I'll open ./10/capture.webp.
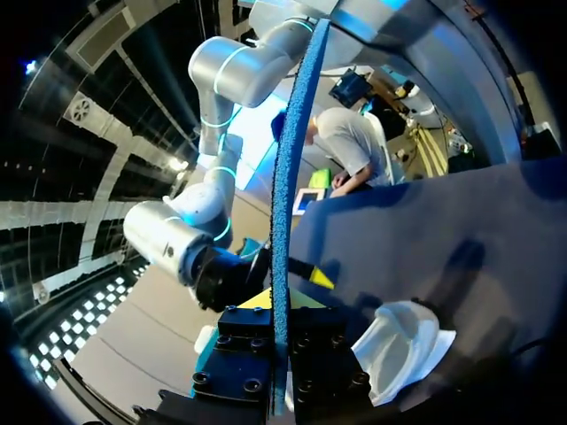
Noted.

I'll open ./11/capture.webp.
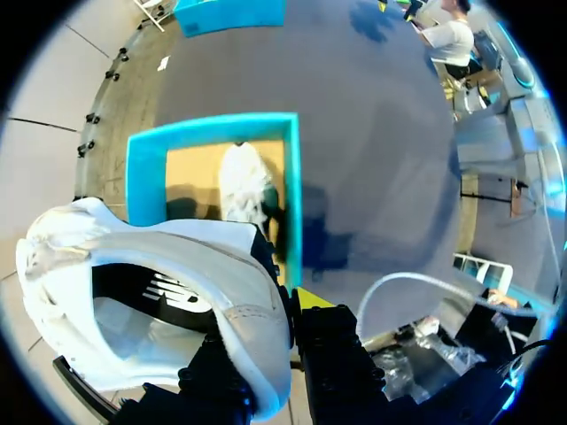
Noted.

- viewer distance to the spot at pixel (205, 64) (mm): 342
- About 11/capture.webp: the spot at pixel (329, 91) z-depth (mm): 380
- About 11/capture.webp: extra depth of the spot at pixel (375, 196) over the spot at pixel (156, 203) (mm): 86
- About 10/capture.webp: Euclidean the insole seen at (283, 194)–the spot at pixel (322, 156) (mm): 2191
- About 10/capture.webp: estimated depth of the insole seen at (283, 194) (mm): 64
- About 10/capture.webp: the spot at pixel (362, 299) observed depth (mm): 320
